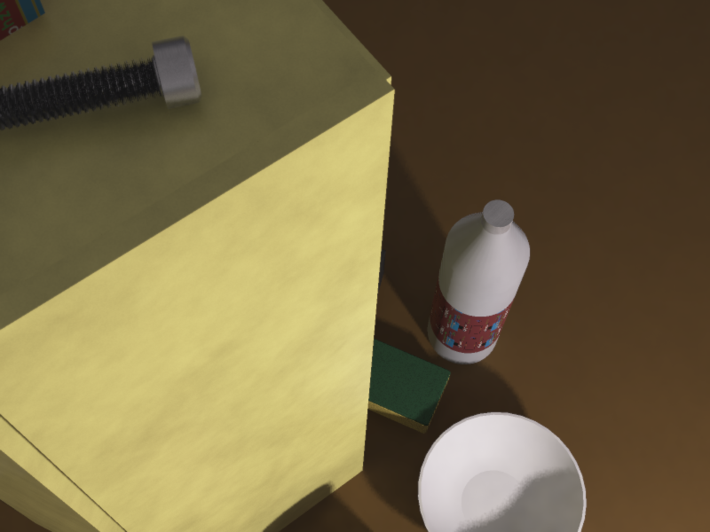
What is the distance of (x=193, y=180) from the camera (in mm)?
445

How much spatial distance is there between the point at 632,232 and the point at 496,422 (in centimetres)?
34.1

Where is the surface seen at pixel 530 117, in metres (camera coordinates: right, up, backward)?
(0.244, 0.207, -1.371)

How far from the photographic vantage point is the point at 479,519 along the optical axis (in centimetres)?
113.1

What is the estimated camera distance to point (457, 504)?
113.6cm

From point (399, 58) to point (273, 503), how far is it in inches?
27.31

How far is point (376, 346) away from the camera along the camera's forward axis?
118.1 cm

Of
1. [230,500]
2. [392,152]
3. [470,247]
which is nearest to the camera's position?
[230,500]

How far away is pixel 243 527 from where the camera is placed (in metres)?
0.993

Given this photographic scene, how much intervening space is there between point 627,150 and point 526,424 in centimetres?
44.2

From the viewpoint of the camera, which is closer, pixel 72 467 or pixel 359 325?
pixel 72 467

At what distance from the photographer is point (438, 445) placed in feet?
3.666

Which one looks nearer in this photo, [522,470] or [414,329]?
[522,470]

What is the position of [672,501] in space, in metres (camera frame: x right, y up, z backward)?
(0.369, -0.274, -1.146)

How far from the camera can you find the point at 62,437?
54.0 centimetres

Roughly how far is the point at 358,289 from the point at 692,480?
68.1 centimetres

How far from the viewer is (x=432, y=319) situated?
1173 millimetres

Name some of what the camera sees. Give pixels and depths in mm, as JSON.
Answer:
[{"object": "bottle", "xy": [477, 283], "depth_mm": 1003}]
